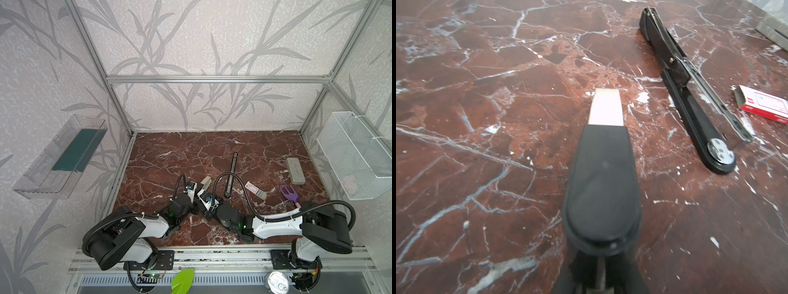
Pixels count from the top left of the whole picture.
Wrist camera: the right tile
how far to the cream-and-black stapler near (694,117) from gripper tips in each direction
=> 11.4cm right, 2.2cm up, 13.2cm forward.
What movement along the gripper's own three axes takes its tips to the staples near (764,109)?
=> 22.2cm right, 2.2cm up, 15.7cm forward.
